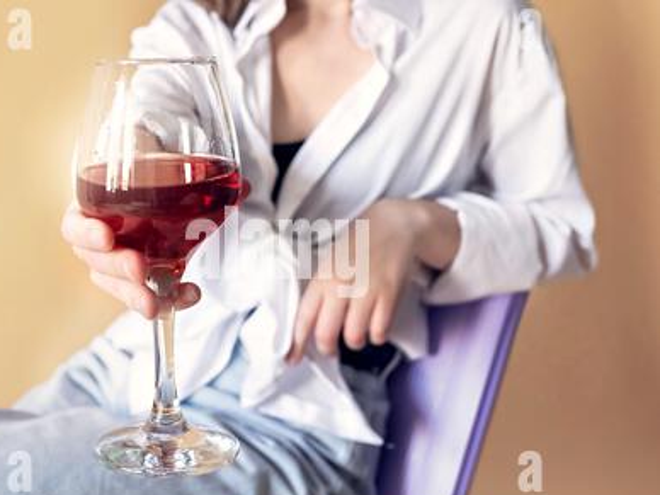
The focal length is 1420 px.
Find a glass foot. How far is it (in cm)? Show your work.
Position in the image: (167, 451)
Endpoints: (97, 451), (238, 449)
Size in pixels = √((238 - 97)² + (451 - 449)²) = 141 px
Physical size ≈ 7.6 cm
Distance = focal length · physical size / size in pixels = 1420 · 7.6 / 141 = 76.5 cm
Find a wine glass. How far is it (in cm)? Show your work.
Position in the image: (157, 215)
Endpoints: (157, 62), (167, 473)
Size in pixels = √((167 - 157)² + (473 - 62)²) = 411 px
Physical size ≈ 21.2 cm
Distance = focal length · physical size / size in pixels = 1420 · 21.2 / 411 = 73.2 cm
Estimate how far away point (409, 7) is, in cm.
110.7
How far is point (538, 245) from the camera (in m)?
1.099
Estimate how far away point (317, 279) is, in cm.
102.8
